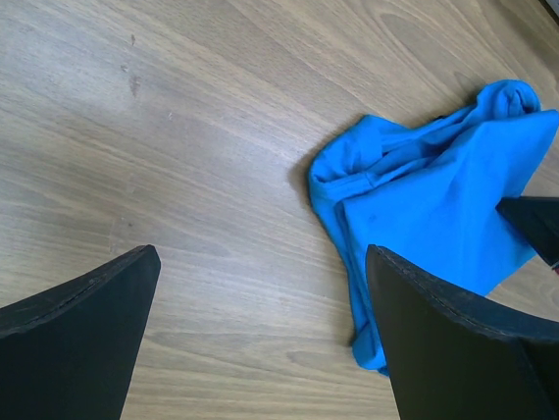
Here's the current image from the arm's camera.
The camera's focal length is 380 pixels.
> The surface at (181, 19) is how far from the camera? Say it as you would aloud.
Two hundred thirty-one millimetres.
> Point to the blue shirt.
(431, 200)
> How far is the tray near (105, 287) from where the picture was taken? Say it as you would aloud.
Not visible.
